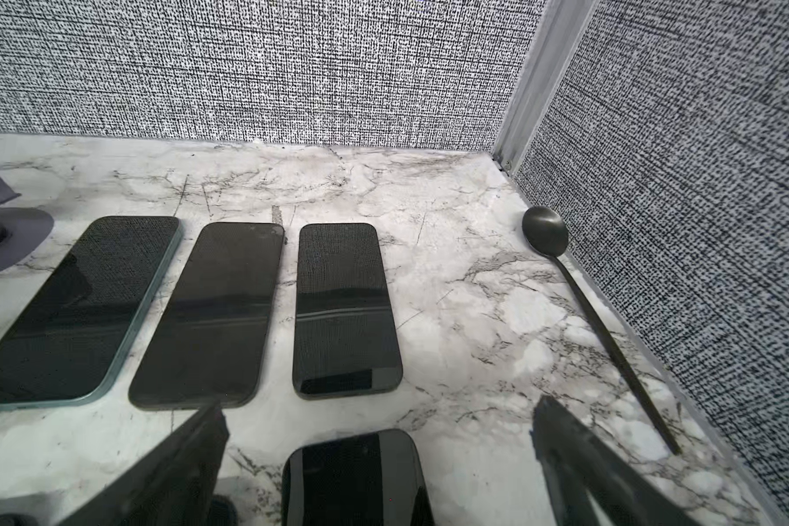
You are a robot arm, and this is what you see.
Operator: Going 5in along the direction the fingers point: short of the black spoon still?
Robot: yes
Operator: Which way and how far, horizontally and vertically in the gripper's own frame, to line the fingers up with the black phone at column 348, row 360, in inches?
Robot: left 0.5in, down 2.3in
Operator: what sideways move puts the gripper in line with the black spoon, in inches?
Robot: right 6.9in
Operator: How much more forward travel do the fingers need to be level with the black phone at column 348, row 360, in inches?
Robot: approximately 3.2in
